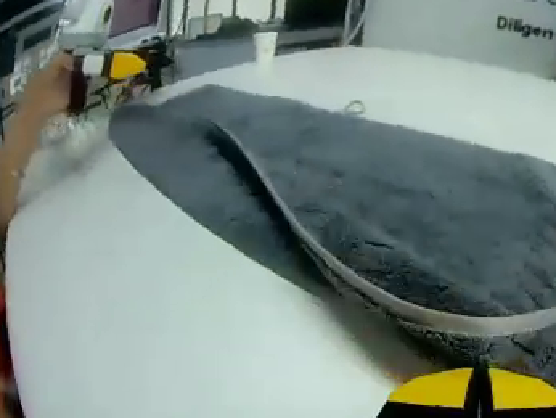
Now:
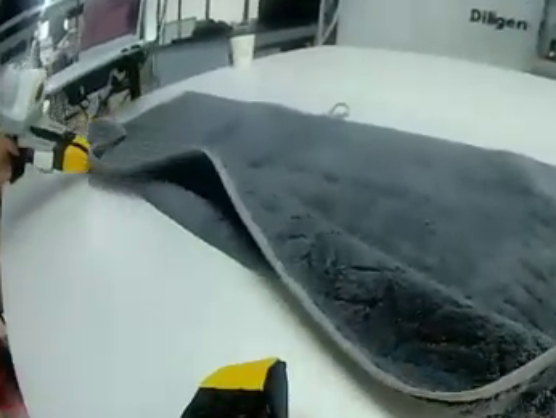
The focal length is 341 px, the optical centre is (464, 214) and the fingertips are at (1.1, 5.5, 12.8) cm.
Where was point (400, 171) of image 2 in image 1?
[414, 169]
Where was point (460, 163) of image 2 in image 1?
[474, 164]
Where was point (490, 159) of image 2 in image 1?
[506, 162]
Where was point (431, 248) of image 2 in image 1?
[436, 248]
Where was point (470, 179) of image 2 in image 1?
[483, 180]
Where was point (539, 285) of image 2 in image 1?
[545, 293]
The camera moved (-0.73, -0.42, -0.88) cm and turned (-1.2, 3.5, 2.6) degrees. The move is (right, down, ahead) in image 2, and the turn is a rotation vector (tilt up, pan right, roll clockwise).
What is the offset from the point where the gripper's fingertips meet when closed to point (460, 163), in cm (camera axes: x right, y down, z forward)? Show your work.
In image 1: (474, 164)
Lens distortion: small
Without the rotation = (474, 164) rotated by (1.2, -3.5, -2.6) degrees = (451, 157)
Shift in x = 451 - 460 = -9 px, too small to triangulate
Estimated depth ~ 32.8 cm
Right of the camera = (x - centre x) * depth / focal length = (460 - 464) * 32.8 / 341 = -0.4 cm
Down from the camera = (y - centre y) * depth / focal length = (163 - 214) * 32.8 / 341 = -4.9 cm
From the fingertips = (right, down, depth) - fingertips = (-0.4, -4.9, 32.8) - (1.1, 5.5, 12.8) = (-1.5, -10.4, 20.0) cm
If I closed now, would that point be between the fingertips? no
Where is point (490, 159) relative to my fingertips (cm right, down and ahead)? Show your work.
In image 1: (506, 162)
Lens distortion: small
Without the rotation = (506, 162) rotated by (1.2, -3.5, -2.6) degrees = (483, 154)
Shift in x = 483 - 490 = -7 px, too small to triangulate
Estimated depth ~ 34.3 cm
Right of the camera = (x - centre x) * depth / focal length = (490 - 464) * 34.3 / 341 = 2.6 cm
Down from the camera = (y - centre y) * depth / focal length = (159 - 214) * 34.3 / 341 = -5.5 cm
From the fingertips = (right, down, depth) - fingertips = (2.6, -5.5, 34.3) - (1.1, 5.5, 12.8) = (1.5, -11.0, 21.5) cm
If I closed now, would that point be between the fingertips? no
